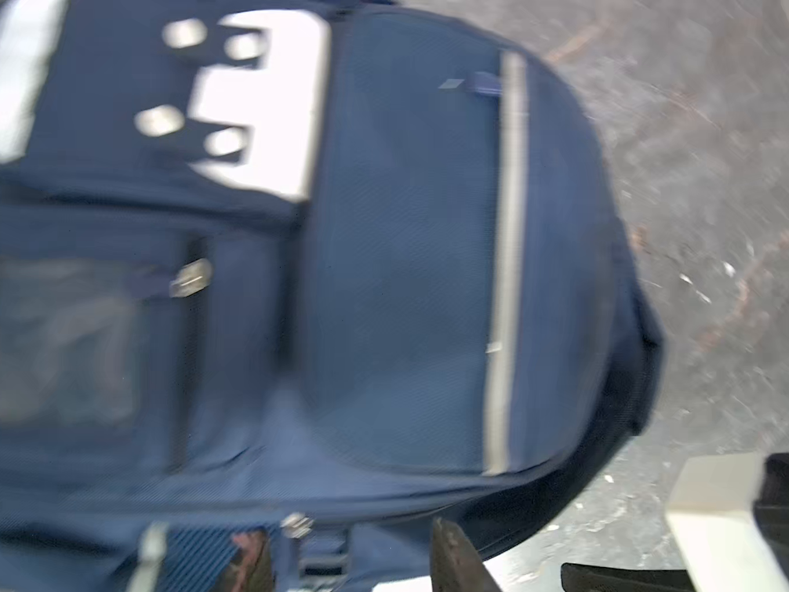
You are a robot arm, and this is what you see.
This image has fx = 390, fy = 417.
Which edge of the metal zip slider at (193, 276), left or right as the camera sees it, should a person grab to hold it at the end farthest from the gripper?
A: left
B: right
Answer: A: left
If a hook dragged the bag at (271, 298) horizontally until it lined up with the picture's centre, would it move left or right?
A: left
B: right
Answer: B: right
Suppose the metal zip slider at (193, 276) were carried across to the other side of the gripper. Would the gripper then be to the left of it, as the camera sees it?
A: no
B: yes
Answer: B: yes
